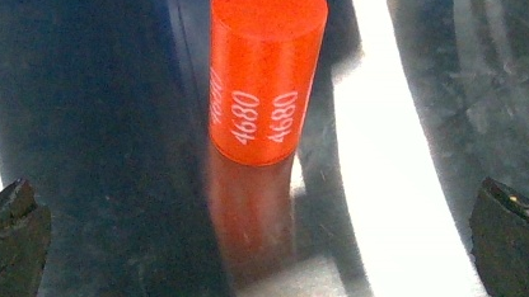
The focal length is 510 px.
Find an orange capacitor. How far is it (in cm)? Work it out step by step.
Location: (270, 13)
Opposite edges: (210, 66), (314, 69)
Apparent span = sqrt((314 - 210)^2 + (69 - 66)^2) = 104 px
Actual span ≈ 4.5 cm
Distance from the camera = focal length * actual span / apparent span = 510 * 4.5 / 104 = 22.1 cm
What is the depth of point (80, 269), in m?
0.218
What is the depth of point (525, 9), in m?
0.365
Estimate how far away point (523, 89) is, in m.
0.306
